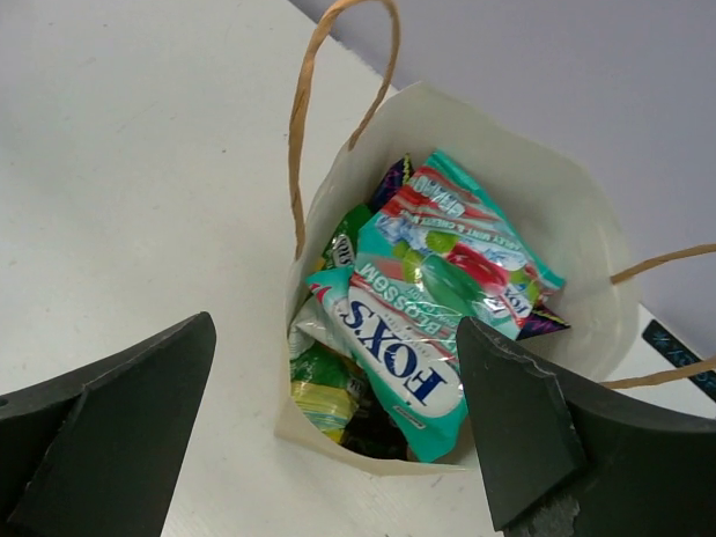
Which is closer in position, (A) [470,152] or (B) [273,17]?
(A) [470,152]

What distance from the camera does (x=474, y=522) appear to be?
426 mm

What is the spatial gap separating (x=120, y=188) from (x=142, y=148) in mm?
58

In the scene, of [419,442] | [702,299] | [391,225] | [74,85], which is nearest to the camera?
[419,442]

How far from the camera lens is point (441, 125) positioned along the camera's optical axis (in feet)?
0.97

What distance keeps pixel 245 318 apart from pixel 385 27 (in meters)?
0.41

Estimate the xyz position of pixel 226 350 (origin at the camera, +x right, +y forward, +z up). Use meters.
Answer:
(-0.134, 0.458, -0.083)

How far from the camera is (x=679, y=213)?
0.46 meters

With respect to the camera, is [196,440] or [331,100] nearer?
[196,440]

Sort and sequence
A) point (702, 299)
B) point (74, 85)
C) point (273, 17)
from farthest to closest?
point (273, 17) > point (74, 85) > point (702, 299)

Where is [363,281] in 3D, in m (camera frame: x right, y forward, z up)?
(0.004, 0.278, -0.008)

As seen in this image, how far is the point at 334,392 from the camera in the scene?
0.30 meters

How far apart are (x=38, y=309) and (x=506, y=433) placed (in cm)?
49.5

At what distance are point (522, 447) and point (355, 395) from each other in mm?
225

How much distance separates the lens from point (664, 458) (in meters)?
0.05

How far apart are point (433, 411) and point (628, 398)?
189 millimetres

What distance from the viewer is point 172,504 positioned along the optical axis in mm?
397

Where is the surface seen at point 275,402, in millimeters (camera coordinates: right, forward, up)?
(-81, 445, -132)

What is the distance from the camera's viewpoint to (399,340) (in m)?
0.27

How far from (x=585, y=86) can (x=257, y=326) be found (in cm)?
41.2

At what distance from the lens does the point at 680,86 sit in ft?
1.29

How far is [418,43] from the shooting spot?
0.57 metres

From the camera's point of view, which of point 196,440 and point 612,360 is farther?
point 196,440
